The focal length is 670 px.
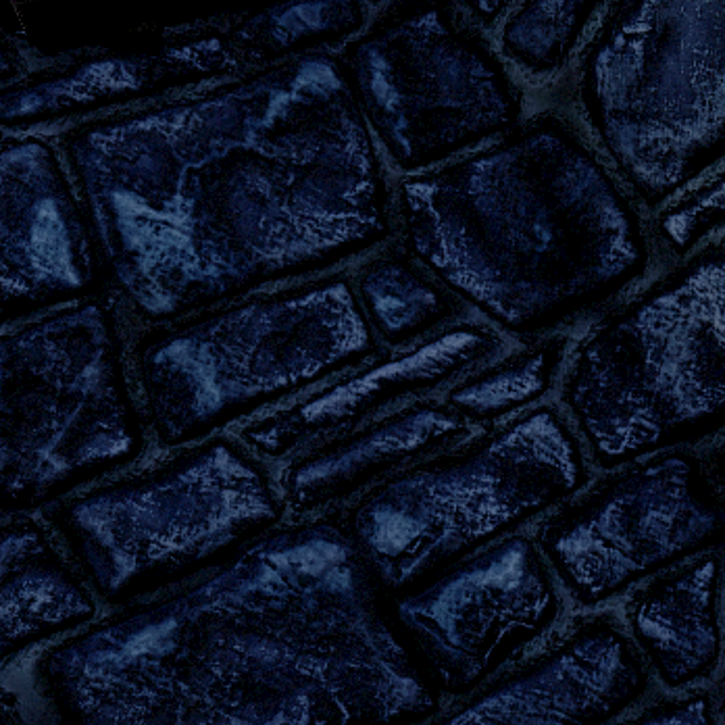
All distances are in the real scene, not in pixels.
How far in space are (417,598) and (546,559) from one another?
0.55 meters

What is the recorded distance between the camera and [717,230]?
2.25 m

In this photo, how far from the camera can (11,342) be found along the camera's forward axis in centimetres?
241

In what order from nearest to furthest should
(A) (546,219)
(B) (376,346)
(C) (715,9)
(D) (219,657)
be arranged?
(C) (715,9) < (D) (219,657) < (B) (376,346) < (A) (546,219)

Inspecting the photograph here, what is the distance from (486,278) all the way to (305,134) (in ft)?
3.05

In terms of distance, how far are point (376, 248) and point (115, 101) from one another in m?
1.12

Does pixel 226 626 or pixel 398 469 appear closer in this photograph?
pixel 226 626

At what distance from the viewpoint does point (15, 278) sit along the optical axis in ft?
8.12

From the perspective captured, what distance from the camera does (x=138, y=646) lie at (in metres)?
2.20

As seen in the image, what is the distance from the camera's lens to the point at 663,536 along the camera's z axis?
8.50 ft

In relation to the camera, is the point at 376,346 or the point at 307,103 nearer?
the point at 376,346

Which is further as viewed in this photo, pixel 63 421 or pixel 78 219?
pixel 78 219

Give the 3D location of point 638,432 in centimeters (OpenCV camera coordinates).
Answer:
(113, 29, 265)

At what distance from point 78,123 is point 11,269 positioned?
0.62 m

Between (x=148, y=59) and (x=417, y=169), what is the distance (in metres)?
1.12

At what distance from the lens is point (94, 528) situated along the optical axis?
2.28 meters

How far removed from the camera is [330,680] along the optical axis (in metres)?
2.26

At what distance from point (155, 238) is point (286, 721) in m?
1.82

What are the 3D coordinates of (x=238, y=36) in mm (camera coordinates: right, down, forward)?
(-487, -1280, 2896)

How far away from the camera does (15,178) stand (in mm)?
2577

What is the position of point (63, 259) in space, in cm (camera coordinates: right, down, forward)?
(-107, -35, 252)

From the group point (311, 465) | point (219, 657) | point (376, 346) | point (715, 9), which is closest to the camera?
point (715, 9)

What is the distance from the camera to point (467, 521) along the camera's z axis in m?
2.51
